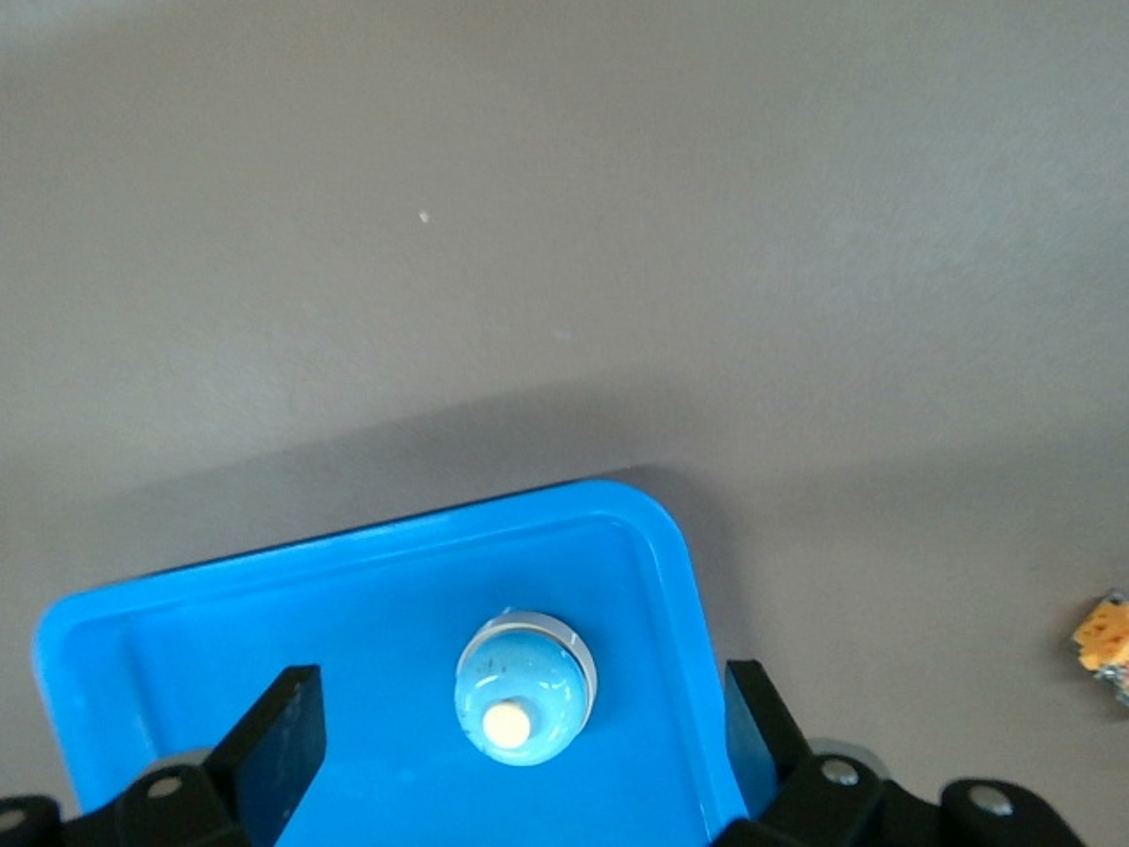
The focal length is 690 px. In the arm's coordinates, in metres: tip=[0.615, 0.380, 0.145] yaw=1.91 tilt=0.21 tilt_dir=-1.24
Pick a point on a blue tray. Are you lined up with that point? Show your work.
Blue tray: pixel (150, 662)
Going straight down, the gripper lands at: (609, 522)
Gap right in the image ≈ -0.247 m
Gap up in the image ≈ -0.086 m
Image right, in the arm's axes = (cos(yaw), sin(yaw)) = (cos(1.91), sin(1.91)) = (-0.333, 0.943)
Image up, in the arm's axes = (-sin(yaw), cos(yaw)) = (-0.943, -0.333)
Move = gap right * image right + gap up * image up = -0.247 * (-0.333, 0.943) + (-0.086) * (-0.943, -0.333) = (0.163, -0.204) m
Target = tip + move = (0.615, 0.380) + (0.163, -0.204) = (0.778, 0.176) m
Length of the move = sqrt(0.163^2 + (-0.204)^2) = 0.261 m
Lined up (within 0.02 m)? 0.261 >= 0.02, so no
